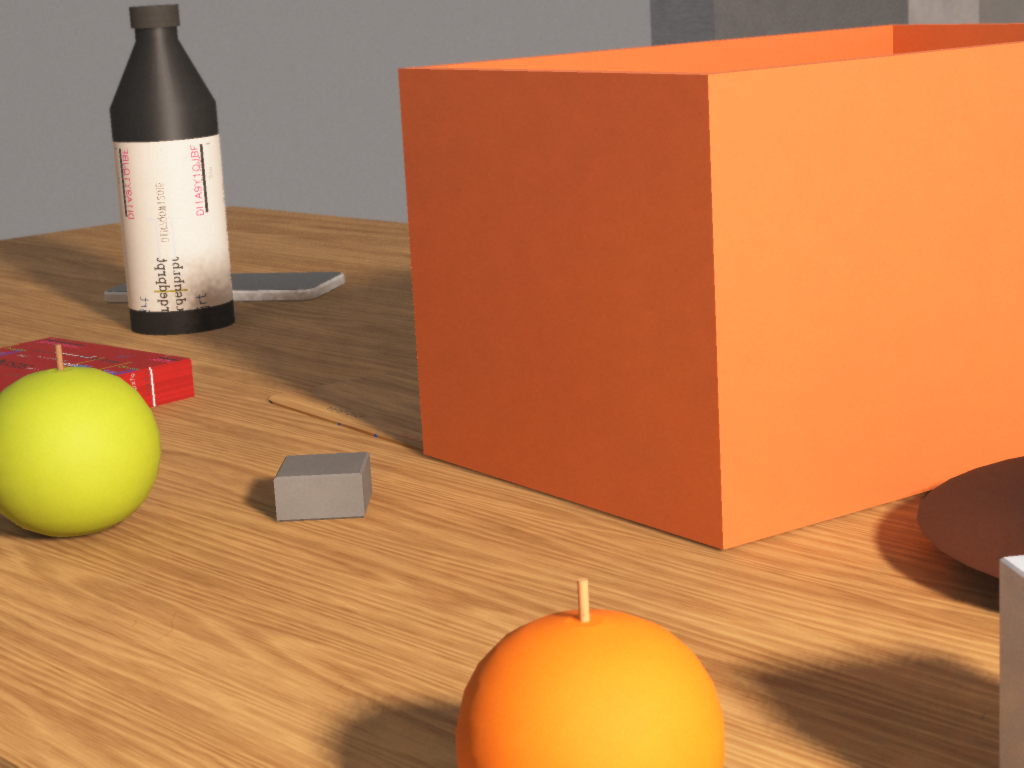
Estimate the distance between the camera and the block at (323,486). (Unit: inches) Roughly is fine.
30 inches.
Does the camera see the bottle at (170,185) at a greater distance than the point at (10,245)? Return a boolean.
False
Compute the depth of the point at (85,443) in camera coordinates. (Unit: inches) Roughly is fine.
29 inches.
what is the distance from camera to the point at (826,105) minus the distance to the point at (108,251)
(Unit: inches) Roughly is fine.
-35 inches.
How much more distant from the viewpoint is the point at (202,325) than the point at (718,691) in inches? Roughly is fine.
25 inches.
